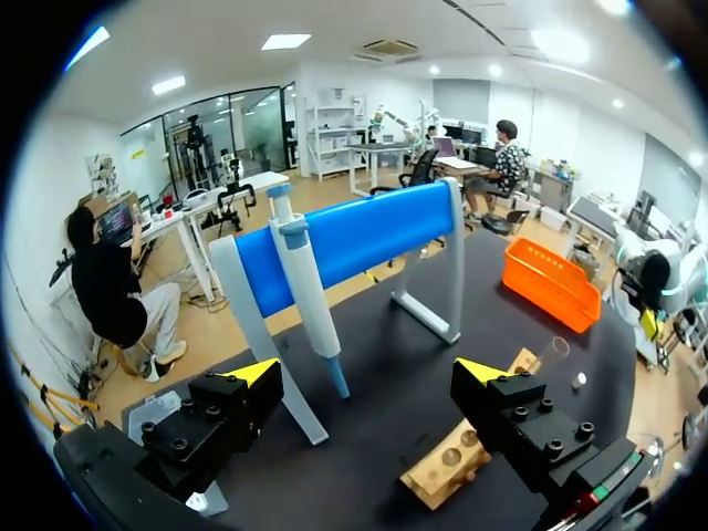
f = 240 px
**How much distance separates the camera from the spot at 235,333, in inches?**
Approximately 53 inches.

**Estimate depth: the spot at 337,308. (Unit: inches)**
Maybe 19 inches.

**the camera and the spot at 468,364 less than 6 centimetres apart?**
no

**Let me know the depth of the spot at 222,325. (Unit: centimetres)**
I'd estimate 139 centimetres.

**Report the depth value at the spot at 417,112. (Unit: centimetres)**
That's 452 centimetres.

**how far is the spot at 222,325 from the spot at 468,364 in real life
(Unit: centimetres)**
It's about 168 centimetres.

